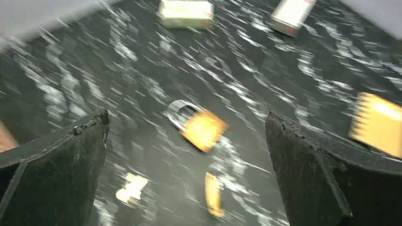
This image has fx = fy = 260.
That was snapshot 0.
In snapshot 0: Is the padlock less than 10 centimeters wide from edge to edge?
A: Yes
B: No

A

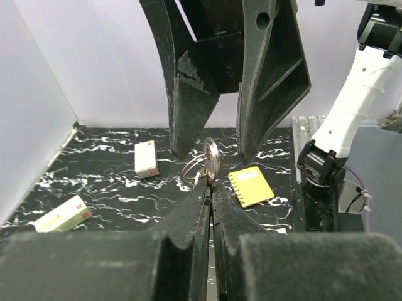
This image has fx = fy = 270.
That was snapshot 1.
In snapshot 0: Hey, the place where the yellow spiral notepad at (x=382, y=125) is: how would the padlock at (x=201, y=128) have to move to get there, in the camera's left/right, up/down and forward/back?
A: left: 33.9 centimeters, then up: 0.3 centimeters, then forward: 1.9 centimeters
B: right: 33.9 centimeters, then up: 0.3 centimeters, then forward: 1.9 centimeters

B

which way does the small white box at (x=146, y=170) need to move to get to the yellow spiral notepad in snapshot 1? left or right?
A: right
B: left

A

